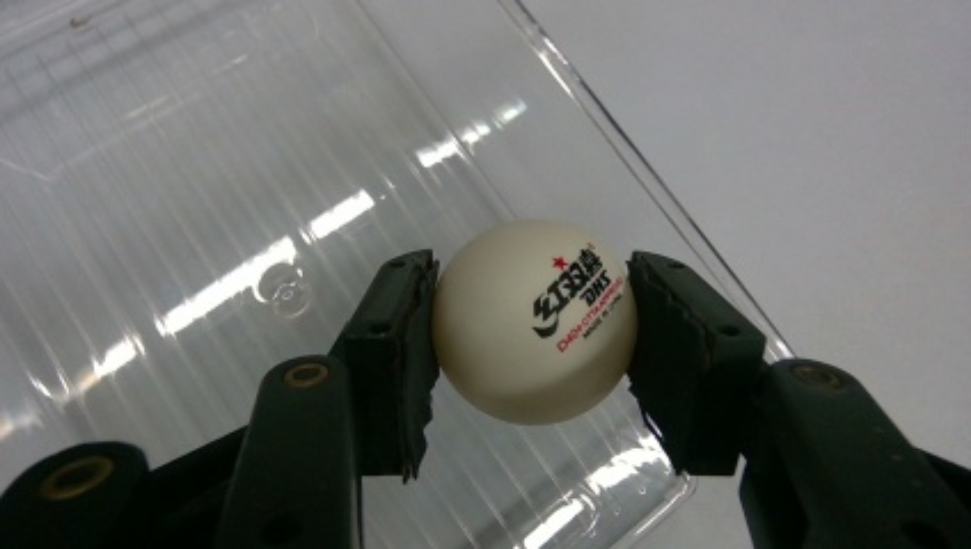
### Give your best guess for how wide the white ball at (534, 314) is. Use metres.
0.036 m

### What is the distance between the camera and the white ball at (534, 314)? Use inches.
3.3 in

